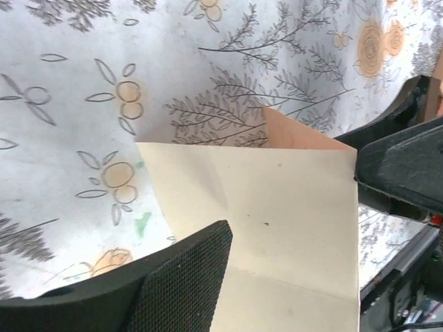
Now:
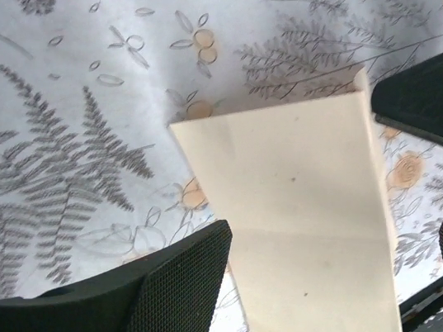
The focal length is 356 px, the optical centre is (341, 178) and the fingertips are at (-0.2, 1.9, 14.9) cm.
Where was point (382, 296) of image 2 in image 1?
out of view
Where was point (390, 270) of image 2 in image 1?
[356, 329]
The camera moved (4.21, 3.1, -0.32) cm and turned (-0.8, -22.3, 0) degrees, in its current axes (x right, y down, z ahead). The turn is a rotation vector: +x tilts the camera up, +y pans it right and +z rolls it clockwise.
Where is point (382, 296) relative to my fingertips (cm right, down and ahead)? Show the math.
Same point in image 1: out of view, so can't triangulate
Depth by eye ~ 17.2 cm
Right of the camera = (x - centre x) * depth / focal length = (382 - 341) * 17.2 / 356 = 2.0 cm
Down from the camera = (y - centre y) * depth / focal length = (296 - 178) * 17.2 / 356 = 5.7 cm
Offset = (right, down, depth) - fingertips = (2.0, 5.7, 17.2) - (-0.2, 1.9, 14.9) = (2.2, 3.8, 2.3) cm
If I closed now, would that point be between the fingertips? no
